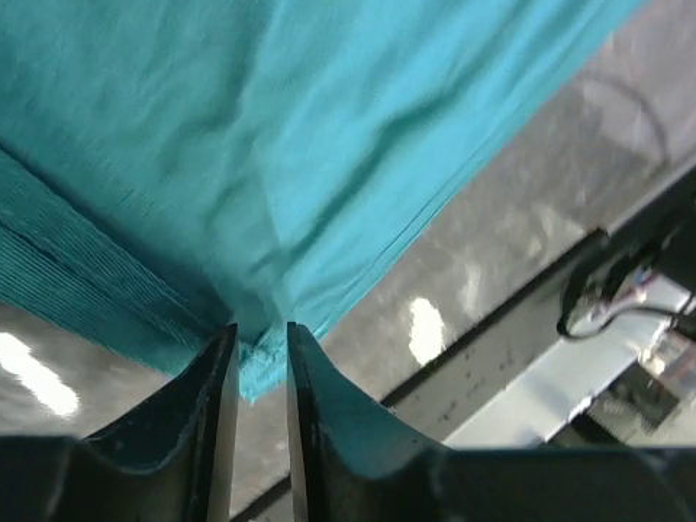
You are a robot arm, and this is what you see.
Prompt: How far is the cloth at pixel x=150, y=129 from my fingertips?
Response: About 2.6 in from the cloth at pixel x=150, y=129.

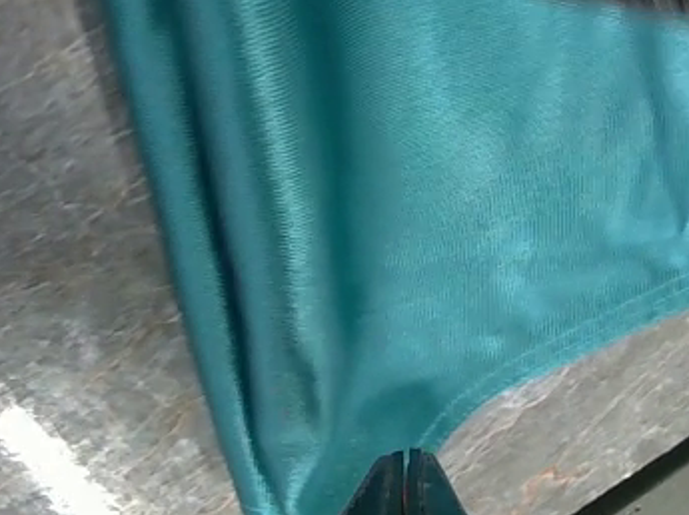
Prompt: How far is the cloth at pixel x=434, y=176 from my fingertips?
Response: About 2.4 in from the cloth at pixel x=434, y=176.

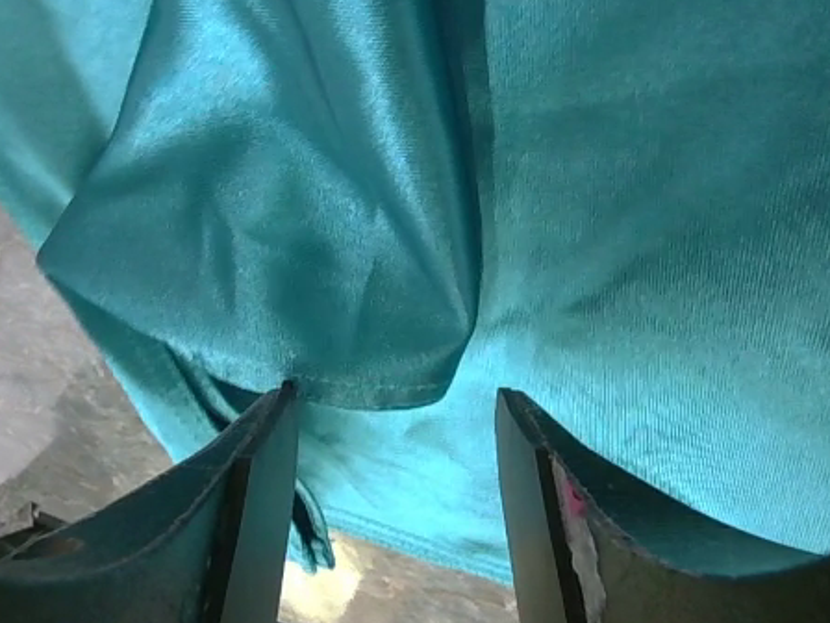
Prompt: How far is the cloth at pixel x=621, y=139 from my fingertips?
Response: About 2.7 in from the cloth at pixel x=621, y=139.

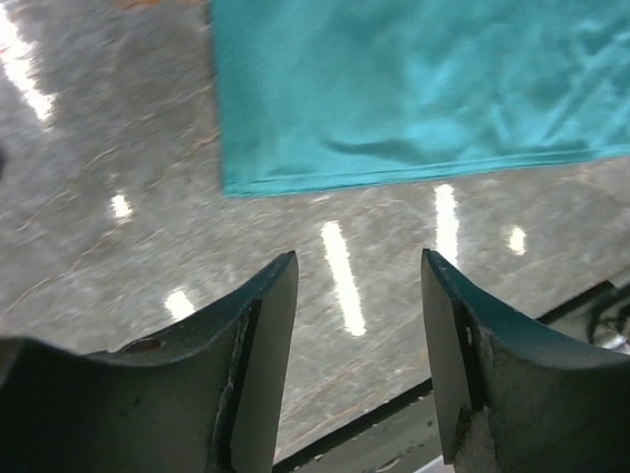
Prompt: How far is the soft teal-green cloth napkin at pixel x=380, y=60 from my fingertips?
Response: About 3.4 in from the soft teal-green cloth napkin at pixel x=380, y=60.

